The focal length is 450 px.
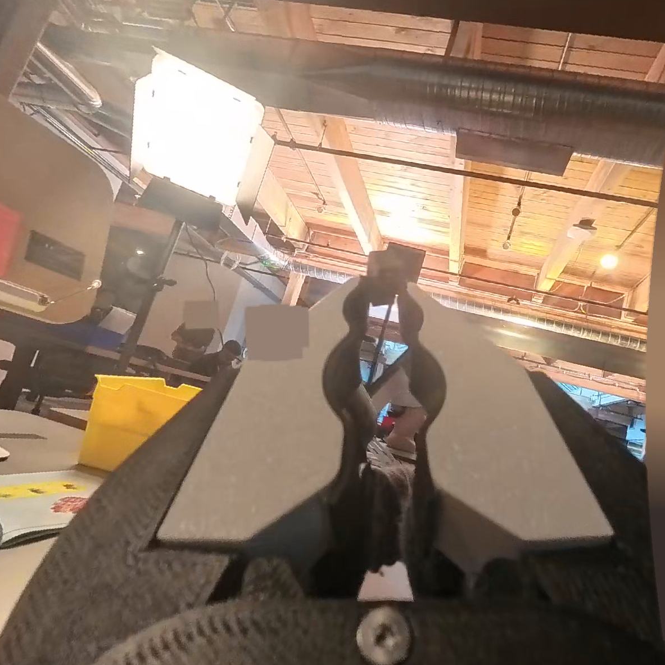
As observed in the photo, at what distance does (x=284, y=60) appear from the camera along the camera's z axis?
9.018 ft

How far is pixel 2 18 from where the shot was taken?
9.060 ft

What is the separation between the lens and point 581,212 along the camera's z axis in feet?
12.870

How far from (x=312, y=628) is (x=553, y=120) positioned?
9.220 feet

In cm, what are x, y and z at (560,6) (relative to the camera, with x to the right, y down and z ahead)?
(111.2, -156.9, 203.3)

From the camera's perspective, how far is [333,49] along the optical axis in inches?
103.98

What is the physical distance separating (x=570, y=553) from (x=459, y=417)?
1.13 inches

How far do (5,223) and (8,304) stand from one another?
0.092 m

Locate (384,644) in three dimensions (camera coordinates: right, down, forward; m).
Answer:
(0.007, 0.036, 0.052)

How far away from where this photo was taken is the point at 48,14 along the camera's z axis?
2886 mm

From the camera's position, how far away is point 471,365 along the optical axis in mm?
94

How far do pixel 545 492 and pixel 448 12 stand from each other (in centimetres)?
277.6

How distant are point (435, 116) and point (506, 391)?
284.2cm

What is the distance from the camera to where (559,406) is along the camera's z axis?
0.081 m

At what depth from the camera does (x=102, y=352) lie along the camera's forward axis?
239.4cm

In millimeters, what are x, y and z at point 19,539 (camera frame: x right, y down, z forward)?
(-197, 134, 325)

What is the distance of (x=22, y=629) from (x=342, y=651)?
0.129 feet

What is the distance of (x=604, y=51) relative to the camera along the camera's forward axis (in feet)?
8.845
